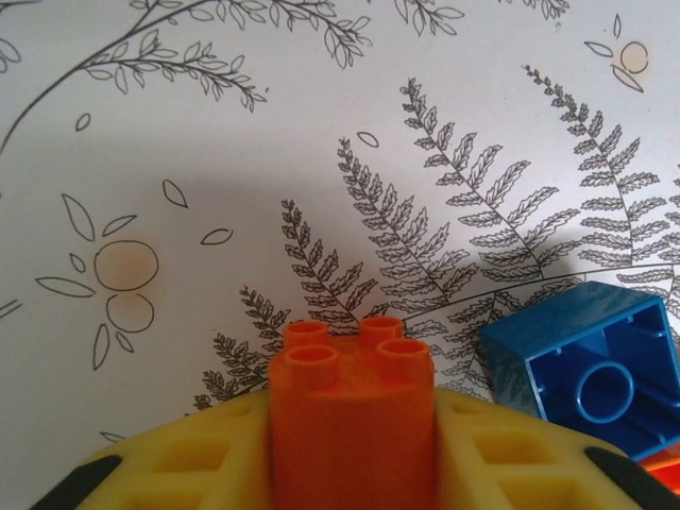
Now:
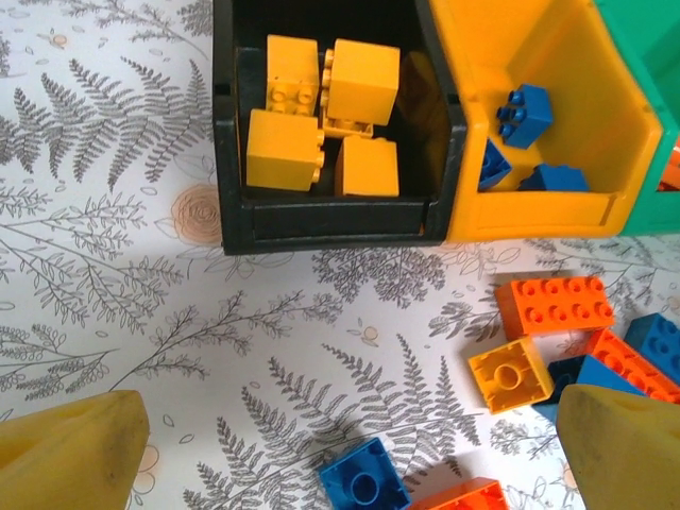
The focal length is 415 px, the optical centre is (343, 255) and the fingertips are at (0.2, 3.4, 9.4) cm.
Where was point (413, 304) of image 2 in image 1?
out of view
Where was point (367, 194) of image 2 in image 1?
out of view
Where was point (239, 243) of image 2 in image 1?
out of view
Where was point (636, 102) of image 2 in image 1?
out of view
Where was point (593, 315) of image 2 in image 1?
out of view
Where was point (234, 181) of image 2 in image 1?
out of view
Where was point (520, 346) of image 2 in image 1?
out of view
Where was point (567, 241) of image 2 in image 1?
out of view
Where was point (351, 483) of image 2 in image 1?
[580, 380]
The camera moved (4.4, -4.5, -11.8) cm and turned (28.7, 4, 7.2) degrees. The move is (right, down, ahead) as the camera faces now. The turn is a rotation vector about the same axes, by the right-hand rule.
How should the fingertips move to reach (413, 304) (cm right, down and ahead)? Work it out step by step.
In image 1: out of view, so can't triangulate
Estimated depth ≈ 24.5 cm
Right of the camera = (x - centre x) · depth / focal length = (413 - 343) · 24.5 / 415 = 4.1 cm
Down from the camera = (y - centre y) · depth / focal length = (304 - 255) · 24.5 / 415 = 2.9 cm
Offset = (right, down, depth) - fingertips = (4.1, 2.9, 24.5) - (0.2, 3.4, 9.4) = (3.9, -0.5, 15.1) cm
Would closing now pinch that exact spot? no
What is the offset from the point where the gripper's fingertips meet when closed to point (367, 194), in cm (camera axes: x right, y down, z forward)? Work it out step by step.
In image 1: out of view, so can't triangulate
Estimated depth ≈ 22.8 cm
Right of the camera = (x - centre x) · depth / focal length = (367 - 343) · 22.8 / 415 = 1.3 cm
Down from the camera = (y - centre y) · depth / focal length = (194 - 255) · 22.8 / 415 = -3.4 cm
Offset = (right, down, depth) - fingertips = (1.3, -3.4, 22.8) - (0.2, 3.4, 9.4) = (1.1, -6.8, 13.4) cm
Would closing now pinch that exact spot? no
